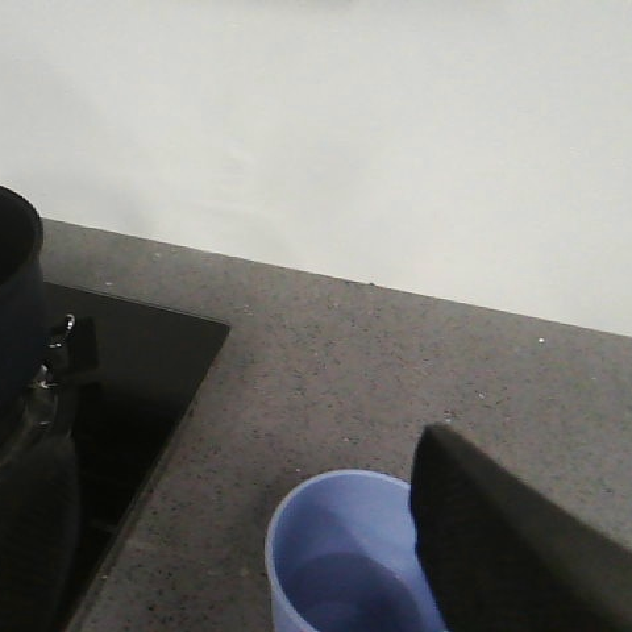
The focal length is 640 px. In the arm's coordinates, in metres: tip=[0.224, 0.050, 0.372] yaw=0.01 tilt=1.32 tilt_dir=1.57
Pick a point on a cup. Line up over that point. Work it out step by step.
Cup: at (344, 572)
Where the gripper would land: below the picture
Offset right in the picture ~ 0.052 m
Offset up in the picture ~ 0.106 m
Picture right, in the arm's axes = (cos(yaw), sin(yaw)) = (cos(0.01), sin(0.01)) = (1.000, 0.010)
Picture up, in the arm's axes = (-sin(yaw), cos(yaw)) = (-0.010, 1.000)
Move = offset right * picture right + offset up * picture up = 0.052 * (1.000, 0.010) + 0.106 * (-0.010, 1.000) = (0.051, 0.107) m
New position = tip + move = (0.224, 0.050) + (0.051, 0.107) = (0.275, 0.157) m
Distance to move = sqrt(0.051**2 + 0.107**2) = 0.119 m
Lined up to begin with (within 0.02 m)? 0.119 >= 0.02, so no
